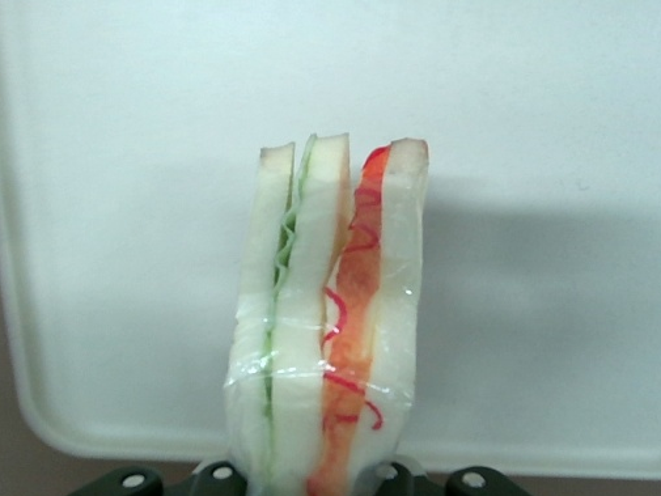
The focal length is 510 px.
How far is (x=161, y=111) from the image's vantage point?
0.790 ft

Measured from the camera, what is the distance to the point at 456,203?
0.245 metres

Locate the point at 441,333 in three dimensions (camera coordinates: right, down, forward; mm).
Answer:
(58, 45, 261)

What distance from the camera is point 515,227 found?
246 mm

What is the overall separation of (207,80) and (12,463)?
0.794ft

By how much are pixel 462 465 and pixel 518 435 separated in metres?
0.036

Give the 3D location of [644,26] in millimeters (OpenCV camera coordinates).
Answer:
(140, -98, 221)

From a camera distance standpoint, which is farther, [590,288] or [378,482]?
[590,288]

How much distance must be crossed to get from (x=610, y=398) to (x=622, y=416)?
1.4cm

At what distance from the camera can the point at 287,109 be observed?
23.8cm

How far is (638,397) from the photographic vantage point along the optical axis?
0.870 ft

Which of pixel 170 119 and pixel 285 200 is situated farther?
pixel 170 119

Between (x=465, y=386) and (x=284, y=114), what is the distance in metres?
0.169

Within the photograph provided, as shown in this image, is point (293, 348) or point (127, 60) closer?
point (293, 348)

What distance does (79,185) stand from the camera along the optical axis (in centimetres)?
25.1

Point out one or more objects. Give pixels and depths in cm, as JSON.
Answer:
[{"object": "wrapped sandwich", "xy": [329, 340], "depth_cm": 11.1}, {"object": "tray", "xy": [590, 210], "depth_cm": 24.2}]

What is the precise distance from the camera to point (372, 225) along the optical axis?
12.4 cm

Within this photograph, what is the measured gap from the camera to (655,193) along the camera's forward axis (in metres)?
0.239
